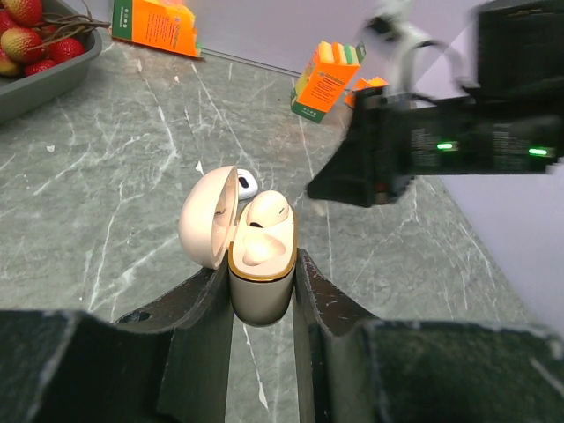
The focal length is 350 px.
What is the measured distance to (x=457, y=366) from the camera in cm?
3.2

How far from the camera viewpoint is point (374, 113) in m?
0.272

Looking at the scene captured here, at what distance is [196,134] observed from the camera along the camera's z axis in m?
0.521

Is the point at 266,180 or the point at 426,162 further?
the point at 266,180

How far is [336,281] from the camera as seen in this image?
18.95 inches

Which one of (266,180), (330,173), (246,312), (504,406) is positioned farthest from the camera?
(266,180)

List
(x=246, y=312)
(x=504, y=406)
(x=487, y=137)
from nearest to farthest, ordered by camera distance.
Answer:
(x=504, y=406) < (x=246, y=312) < (x=487, y=137)

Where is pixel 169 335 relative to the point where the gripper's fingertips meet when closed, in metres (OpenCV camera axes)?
(-0.012, 0.002, -0.095)

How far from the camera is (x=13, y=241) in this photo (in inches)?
12.70

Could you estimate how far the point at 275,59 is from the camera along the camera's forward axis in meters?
0.761

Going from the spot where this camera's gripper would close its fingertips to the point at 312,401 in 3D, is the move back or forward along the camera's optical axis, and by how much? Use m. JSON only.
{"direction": "back", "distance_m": 0.082}

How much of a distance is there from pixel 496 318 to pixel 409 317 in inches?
8.70

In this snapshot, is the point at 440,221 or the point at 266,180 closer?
the point at 266,180

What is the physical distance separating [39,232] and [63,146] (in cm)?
12.0

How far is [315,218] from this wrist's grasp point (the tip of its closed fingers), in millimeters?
392

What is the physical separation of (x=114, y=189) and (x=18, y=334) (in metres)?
0.411

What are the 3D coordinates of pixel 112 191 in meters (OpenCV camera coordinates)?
(-0.197, -0.026, 0.401)

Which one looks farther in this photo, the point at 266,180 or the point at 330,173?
the point at 266,180

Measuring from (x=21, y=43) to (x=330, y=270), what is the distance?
1.519ft

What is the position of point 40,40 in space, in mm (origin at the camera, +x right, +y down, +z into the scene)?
(-283, -203, 401)

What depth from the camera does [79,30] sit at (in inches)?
17.19

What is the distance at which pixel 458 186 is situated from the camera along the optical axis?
2.727 ft

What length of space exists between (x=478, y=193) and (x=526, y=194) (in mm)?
99

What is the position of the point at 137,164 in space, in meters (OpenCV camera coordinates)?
(-0.183, -0.063, 0.440)

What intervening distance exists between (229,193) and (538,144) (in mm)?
217

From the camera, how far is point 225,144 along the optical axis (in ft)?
1.771

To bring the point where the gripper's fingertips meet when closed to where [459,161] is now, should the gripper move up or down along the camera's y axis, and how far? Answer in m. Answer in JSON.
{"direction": "up", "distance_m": 0.057}
